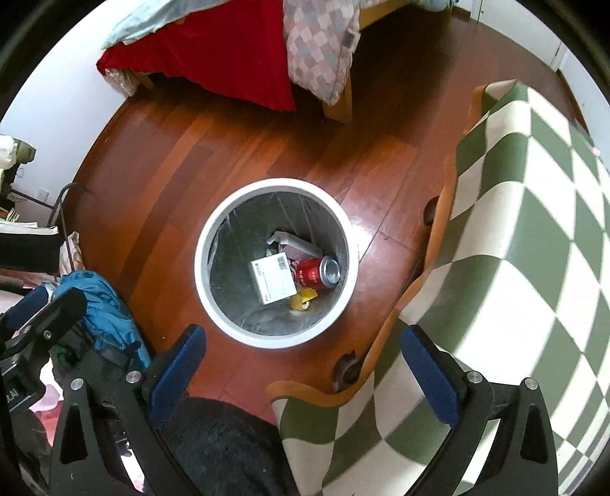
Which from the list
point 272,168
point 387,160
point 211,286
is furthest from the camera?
point 272,168

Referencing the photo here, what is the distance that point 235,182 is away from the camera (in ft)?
2.276

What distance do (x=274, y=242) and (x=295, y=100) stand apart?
58.4cm

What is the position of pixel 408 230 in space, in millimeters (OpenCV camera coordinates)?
(275, -74, 569)

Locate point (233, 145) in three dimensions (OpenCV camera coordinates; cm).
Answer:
(-24.4, -39.5, 72.8)

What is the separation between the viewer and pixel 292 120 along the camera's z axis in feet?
2.300

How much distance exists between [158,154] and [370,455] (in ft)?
3.757

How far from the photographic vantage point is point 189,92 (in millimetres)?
874

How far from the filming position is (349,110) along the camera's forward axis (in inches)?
24.04

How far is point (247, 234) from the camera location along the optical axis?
44.0 cm

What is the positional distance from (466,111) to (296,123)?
25.76 inches

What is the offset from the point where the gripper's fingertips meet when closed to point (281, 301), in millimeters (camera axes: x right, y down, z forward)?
(-52, 66, 423)

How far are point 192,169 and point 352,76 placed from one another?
0.716m

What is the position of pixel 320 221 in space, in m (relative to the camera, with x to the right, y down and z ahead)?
(0.030, -0.064, 0.397)

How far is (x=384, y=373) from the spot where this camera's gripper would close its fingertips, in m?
0.139

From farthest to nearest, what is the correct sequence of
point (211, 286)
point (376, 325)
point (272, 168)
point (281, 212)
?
point (272, 168) → point (376, 325) → point (281, 212) → point (211, 286)

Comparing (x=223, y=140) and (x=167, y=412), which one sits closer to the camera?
(x=167, y=412)

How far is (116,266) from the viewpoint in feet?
2.442

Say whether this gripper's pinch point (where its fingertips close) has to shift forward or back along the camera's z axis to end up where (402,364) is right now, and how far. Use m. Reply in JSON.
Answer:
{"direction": "forward", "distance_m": 0.048}

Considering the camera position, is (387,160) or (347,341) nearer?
(347,341)

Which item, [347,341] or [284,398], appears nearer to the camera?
[284,398]

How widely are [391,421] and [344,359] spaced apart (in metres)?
0.422

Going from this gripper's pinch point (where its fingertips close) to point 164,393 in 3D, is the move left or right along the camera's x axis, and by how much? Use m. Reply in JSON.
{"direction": "left", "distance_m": 0.051}

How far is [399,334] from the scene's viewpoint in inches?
9.35

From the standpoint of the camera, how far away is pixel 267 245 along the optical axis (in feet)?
1.688

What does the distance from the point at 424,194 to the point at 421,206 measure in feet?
0.135

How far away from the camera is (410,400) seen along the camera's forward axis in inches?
5.08
